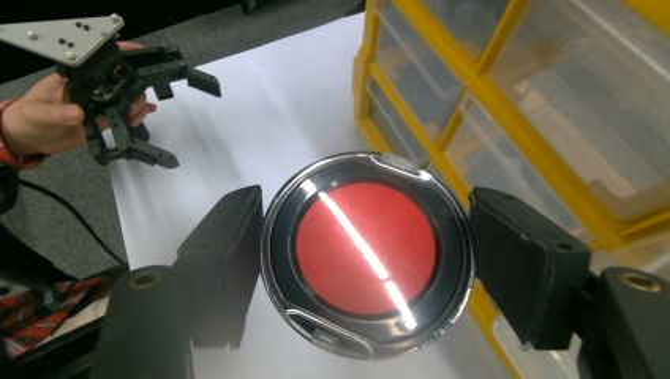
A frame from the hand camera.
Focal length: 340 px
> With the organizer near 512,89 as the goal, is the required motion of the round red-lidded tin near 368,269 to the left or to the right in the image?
right
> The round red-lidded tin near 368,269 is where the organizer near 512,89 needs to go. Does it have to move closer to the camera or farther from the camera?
closer
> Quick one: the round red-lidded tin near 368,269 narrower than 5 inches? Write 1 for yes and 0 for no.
1
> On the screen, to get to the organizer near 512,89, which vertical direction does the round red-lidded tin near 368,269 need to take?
up
